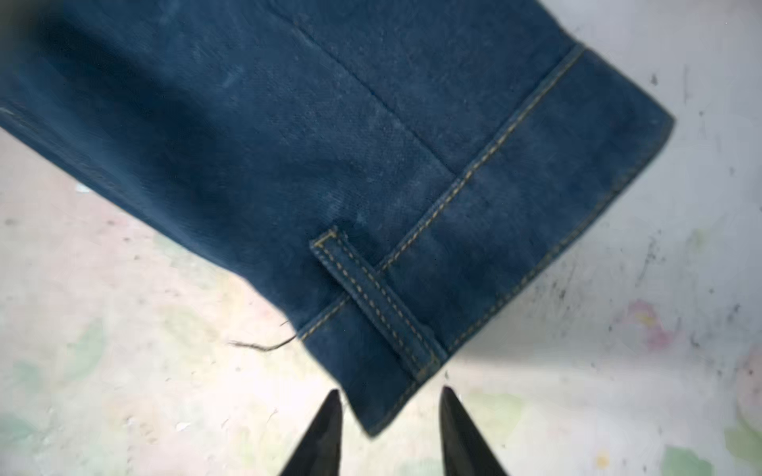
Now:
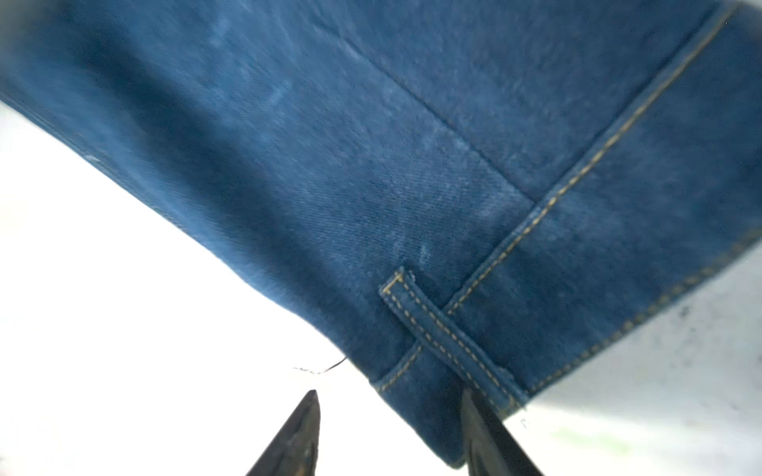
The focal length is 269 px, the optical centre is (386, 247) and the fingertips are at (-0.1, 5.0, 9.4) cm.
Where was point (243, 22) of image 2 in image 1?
[194, 4]
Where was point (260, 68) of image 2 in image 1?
[212, 51]
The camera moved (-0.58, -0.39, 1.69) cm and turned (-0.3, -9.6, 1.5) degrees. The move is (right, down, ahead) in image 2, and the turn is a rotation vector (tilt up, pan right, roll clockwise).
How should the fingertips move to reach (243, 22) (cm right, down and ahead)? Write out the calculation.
In image 1: (194, 4)
Lens distortion: small
With the camera's turn undone = (194, 4) rotated by (0.3, 9.6, -1.5) degrees = (249, 29)
Parallax in y = 29 - 22 = 7 px, too small to triangulate
Depth ≈ 10.9 cm
Right of the camera ≈ -5.8 cm
Down from the camera ≈ -8.6 cm
Offset = (right, down, depth) - fingertips = (-5.8, -8.6, 10.9) - (-0.1, 5.0, 9.4) = (-5.7, -13.6, 1.5) cm
Is that point where the fingertips would close? no
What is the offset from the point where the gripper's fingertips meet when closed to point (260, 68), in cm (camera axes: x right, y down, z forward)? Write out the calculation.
In image 1: (212, 51)
Lens distortion: small
With the camera's turn undone = (212, 51) rotated by (0.3, 9.6, -1.5) degrees = (265, 70)
Parallax in x = 265 - 260 = 5 px, too small to triangulate
Depth ≈ 10.8 cm
Right of the camera ≈ -5.1 cm
Down from the camera ≈ -6.8 cm
Offset = (right, down, depth) - fingertips = (-5.1, -6.8, 10.8) - (-0.1, 5.0, 9.4) = (-5.0, -11.8, 1.4) cm
Is that point where the fingertips would close? no
